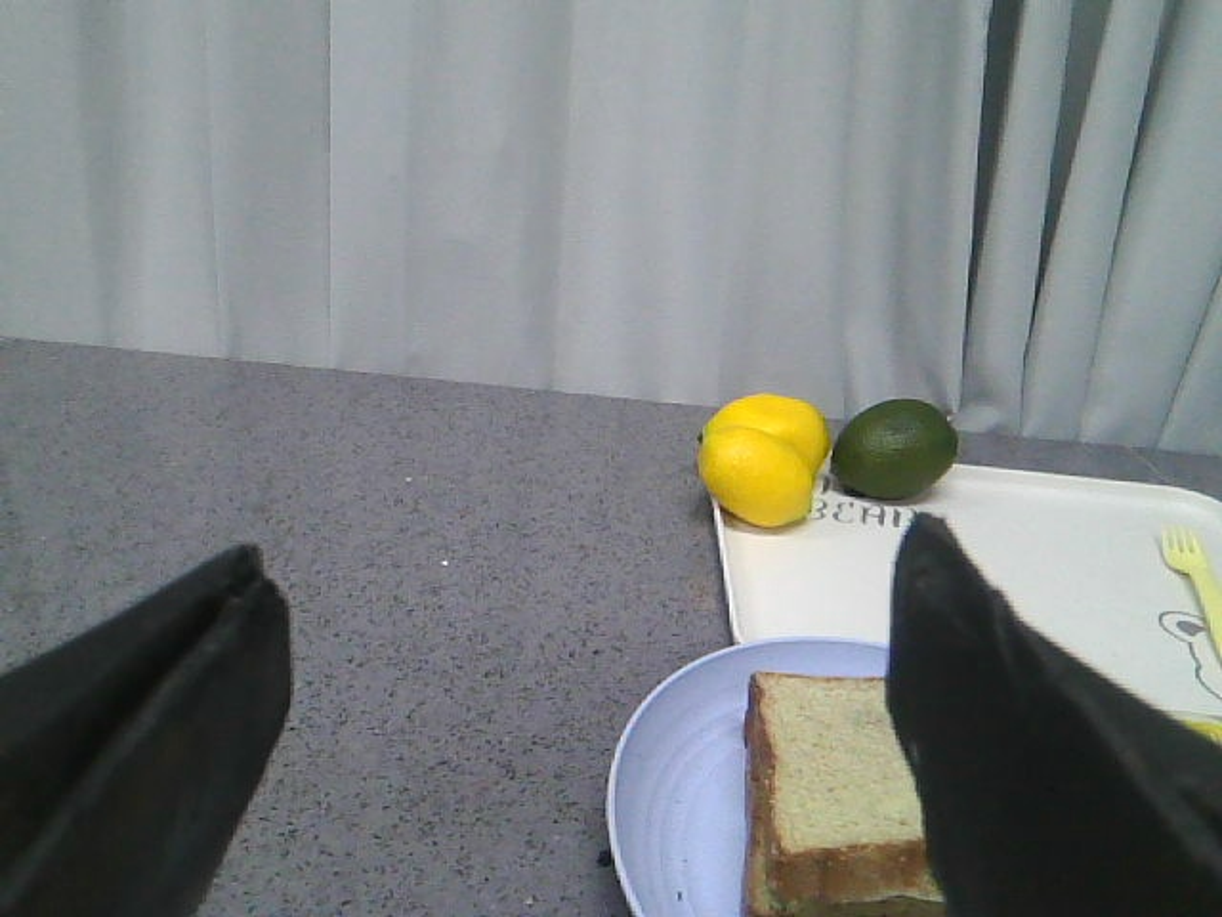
[request] Tell me the distance from the viewpoint to the lemon located at [753, 472]. A rough figure will do.
[reply] 23in
[request] What distance separates the tray located at [1062, 543] from the camera? A rough figure will do.
[reply] 25in
[request] Is the width of the lemon located at [753, 472] above 1.7in? (yes/no)
[reply] yes
[request] In the real world, how long is the lemon located at [753, 472]? A rough figure will do.
[reply] 3in
